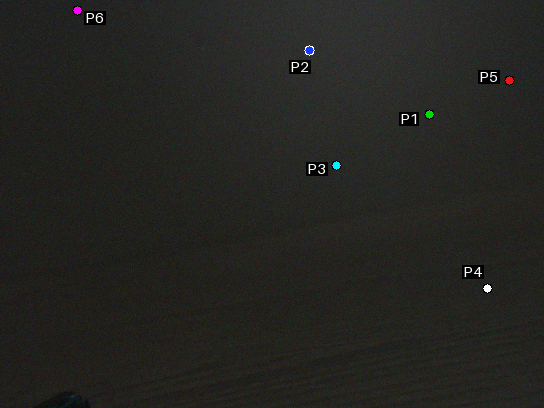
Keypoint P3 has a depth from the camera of 61.3 cm.
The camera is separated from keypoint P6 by 60.8 cm.
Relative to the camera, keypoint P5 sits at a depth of 53.0 cm.
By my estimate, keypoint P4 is 41.6 cm from the camera.
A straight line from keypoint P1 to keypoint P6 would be 40.3 cm long.
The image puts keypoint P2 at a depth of 56.7 cm.
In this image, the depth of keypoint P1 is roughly 56.4 cm.
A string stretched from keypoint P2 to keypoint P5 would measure 21.6 cm.
